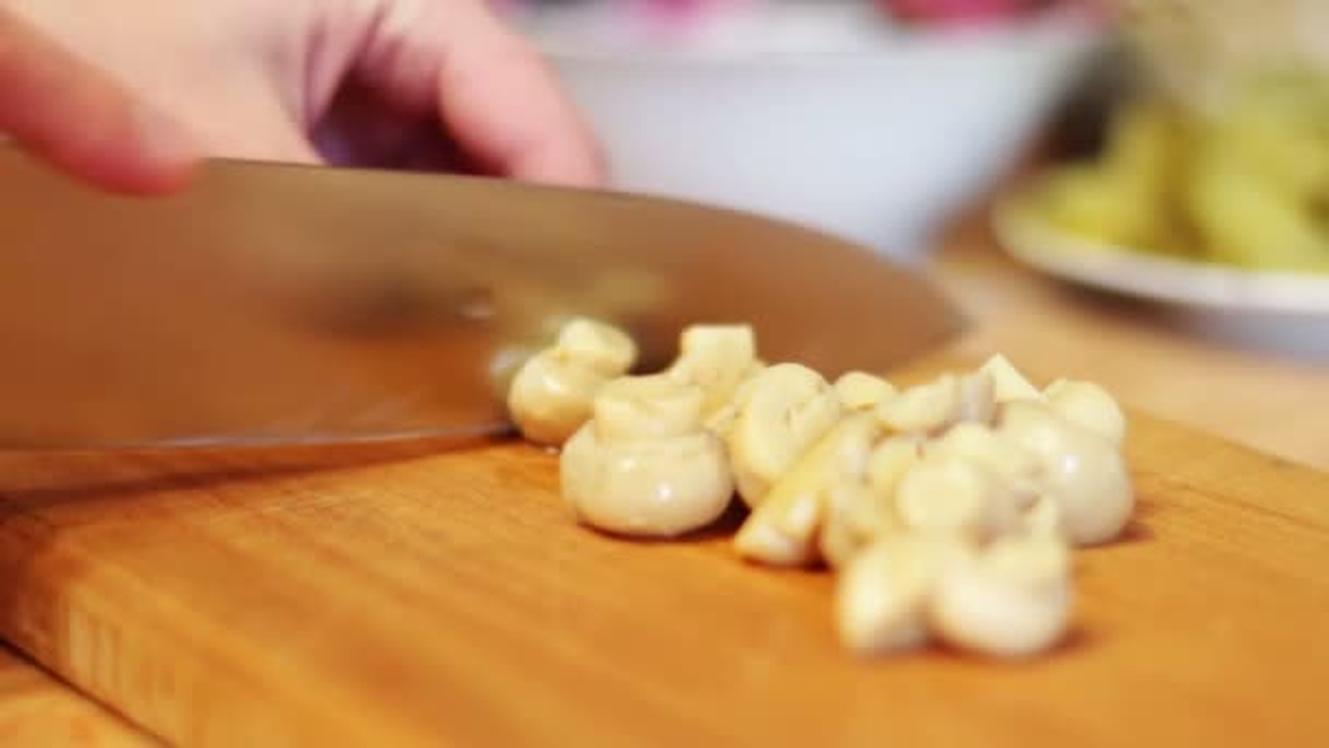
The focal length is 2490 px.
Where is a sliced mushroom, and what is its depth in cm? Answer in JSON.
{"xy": [645, 462], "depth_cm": 39.0}
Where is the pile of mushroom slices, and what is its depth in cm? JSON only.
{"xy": [844, 477], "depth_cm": 37.8}
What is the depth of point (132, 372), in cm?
40.7
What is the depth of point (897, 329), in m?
0.49
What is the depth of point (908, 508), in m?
0.36
